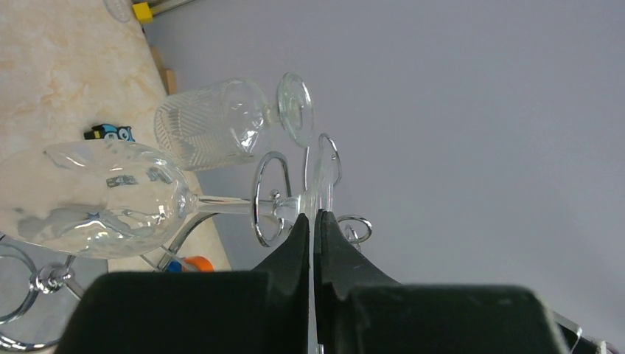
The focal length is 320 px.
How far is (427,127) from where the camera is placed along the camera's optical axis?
0.623m

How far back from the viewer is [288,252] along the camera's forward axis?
95mm

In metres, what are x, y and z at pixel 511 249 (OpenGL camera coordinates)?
(0.410, -0.153, -0.667)

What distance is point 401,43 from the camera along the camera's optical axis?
0.589 metres

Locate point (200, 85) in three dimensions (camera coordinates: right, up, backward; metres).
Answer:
(-0.249, 0.194, -0.671)

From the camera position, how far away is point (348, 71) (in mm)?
619

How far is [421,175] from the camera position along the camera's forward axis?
65.4cm

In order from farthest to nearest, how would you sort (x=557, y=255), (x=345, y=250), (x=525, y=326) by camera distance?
1. (x=557, y=255)
2. (x=345, y=250)
3. (x=525, y=326)

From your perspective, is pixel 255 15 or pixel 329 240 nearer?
pixel 329 240

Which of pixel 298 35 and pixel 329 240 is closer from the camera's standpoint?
pixel 329 240

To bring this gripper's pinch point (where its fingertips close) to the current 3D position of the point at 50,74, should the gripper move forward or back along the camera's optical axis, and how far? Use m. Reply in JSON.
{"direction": "forward", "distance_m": 0.255}

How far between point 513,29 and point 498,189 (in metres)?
0.293

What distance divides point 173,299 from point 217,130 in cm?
21.7

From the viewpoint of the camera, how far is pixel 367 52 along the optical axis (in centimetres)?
60.3

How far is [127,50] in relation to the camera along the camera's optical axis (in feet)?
1.784

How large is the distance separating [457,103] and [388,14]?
0.209 meters

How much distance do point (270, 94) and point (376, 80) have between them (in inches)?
8.52

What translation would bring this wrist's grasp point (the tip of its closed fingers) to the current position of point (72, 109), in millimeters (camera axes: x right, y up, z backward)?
(-330, 110, -275)

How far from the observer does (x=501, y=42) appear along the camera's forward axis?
1.826 feet

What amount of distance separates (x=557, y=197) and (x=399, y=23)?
451 millimetres

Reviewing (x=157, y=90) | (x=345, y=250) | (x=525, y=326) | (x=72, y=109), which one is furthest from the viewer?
(x=157, y=90)

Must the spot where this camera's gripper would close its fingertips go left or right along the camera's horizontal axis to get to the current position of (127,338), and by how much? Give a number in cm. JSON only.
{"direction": "left", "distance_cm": 1.8}

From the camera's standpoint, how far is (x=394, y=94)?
0.617 metres

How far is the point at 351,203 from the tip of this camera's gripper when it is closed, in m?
0.560

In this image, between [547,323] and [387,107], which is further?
[387,107]

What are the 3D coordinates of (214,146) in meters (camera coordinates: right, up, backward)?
(-0.078, 0.023, -0.241)

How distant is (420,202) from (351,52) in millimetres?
335
